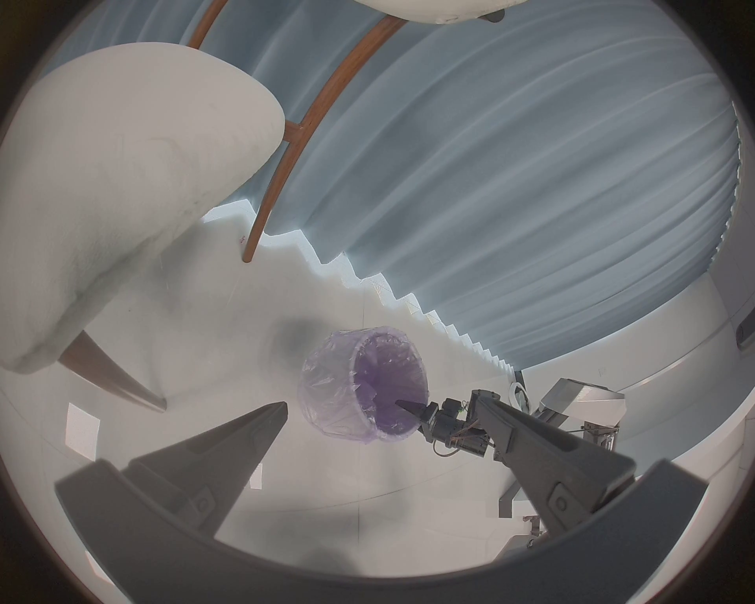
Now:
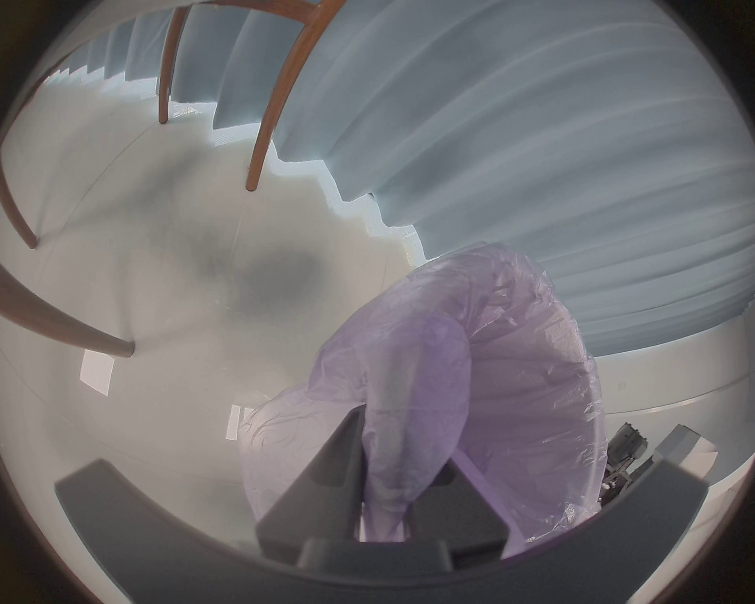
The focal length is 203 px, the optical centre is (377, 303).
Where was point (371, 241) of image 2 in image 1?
[348, 292]
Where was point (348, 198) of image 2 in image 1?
[326, 261]
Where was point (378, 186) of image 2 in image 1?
[348, 247]
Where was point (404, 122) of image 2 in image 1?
[365, 199]
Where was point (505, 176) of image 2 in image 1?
[448, 226]
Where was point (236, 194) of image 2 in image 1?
[235, 265]
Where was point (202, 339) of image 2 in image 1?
[224, 391]
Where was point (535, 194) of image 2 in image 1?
[475, 235]
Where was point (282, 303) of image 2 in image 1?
[285, 354]
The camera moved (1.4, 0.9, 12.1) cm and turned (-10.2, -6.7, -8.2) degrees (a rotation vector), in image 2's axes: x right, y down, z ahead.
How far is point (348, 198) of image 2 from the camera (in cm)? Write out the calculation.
In image 1: (326, 261)
Lens distortion: too large to triangulate
Depth ~ 52.8 cm
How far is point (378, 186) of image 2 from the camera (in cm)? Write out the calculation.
In image 1: (348, 247)
Lens distortion: too large to triangulate
Depth ~ 56.2 cm
